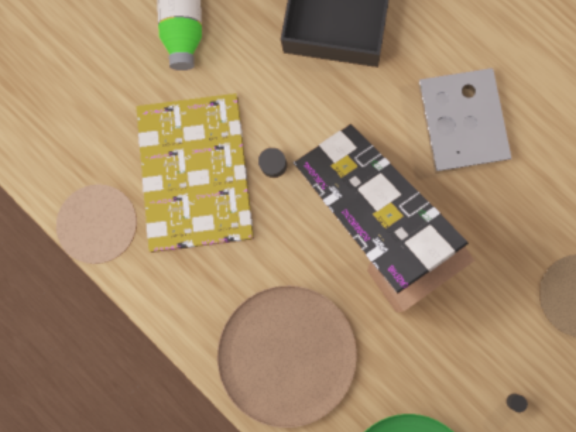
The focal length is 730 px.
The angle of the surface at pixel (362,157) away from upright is 51°.
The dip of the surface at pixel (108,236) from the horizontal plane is 0°.
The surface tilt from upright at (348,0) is 90°.
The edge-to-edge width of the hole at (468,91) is 18 mm.
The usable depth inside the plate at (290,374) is 10 mm.
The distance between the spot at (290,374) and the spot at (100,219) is 298 mm.
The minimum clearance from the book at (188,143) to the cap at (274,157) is 18 mm.
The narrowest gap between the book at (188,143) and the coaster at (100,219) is 15 mm.
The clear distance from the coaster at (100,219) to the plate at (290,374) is 153 mm.
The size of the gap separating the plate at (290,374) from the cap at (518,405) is 182 mm.
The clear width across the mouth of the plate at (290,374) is 161 mm.
